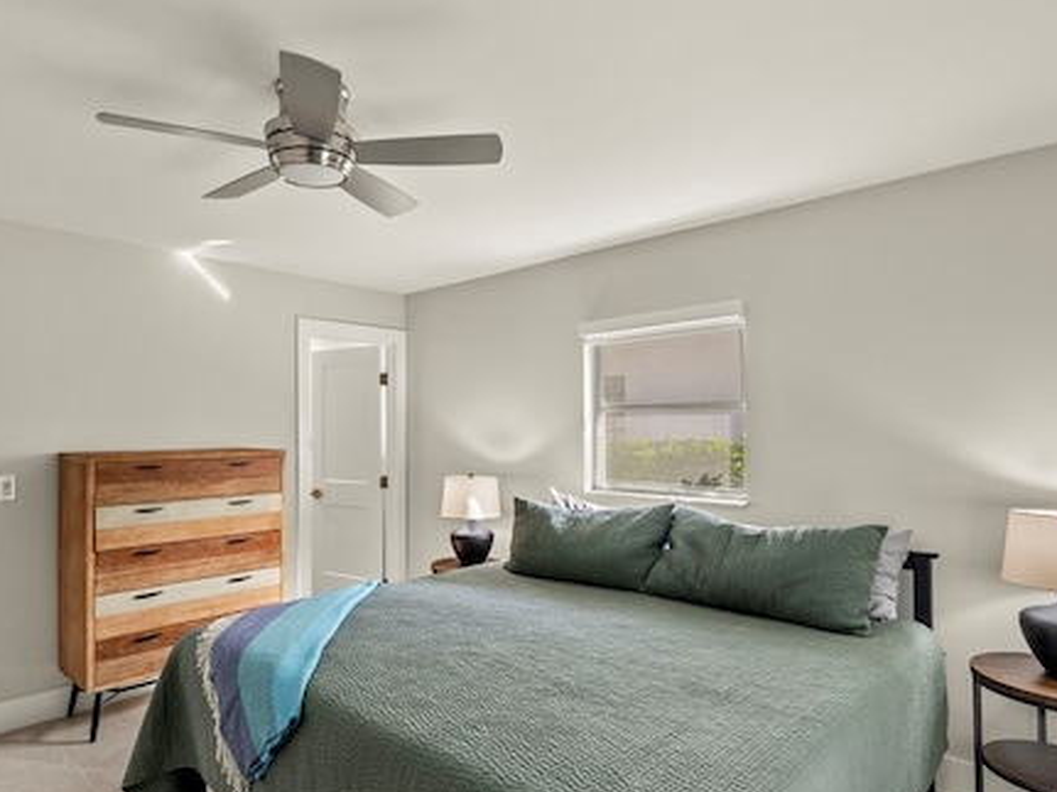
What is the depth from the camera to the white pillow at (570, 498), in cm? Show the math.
Edges: (548, 486), (598, 509)
Physical span parallel to the image plane ~ 30.3 cm
Apparent span = sqrt((598 - 548)**2 + (509 - 486)**2) = 55 px
Focal length ~ 680 px
Distance from the camera = focal length * physical span / apparent span = 680 * 30.3 / 55 = 374.6 cm
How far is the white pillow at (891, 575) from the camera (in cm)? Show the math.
Edges: (897, 530), (881, 621)
Physical span parallel to the image plane ~ 35.2 cm
Apparent span = sqrt((897 - 881)**2 + (621 - 530)**2) = 92 px
Distance from the camera = focal length * physical span / apparent span = 680 * 35.2 / 92 = 260.2 cm
